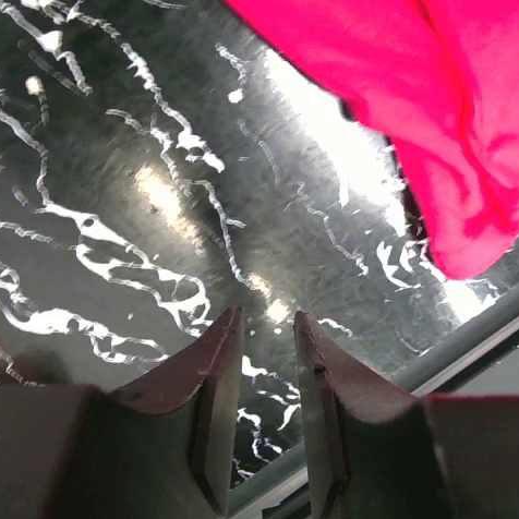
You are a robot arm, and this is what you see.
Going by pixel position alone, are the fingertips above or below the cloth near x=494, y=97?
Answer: Below.
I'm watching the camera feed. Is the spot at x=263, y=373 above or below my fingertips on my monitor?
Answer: Below.
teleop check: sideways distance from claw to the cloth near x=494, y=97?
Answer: Right 4.2in.
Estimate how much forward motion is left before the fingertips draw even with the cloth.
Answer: 4.3in.
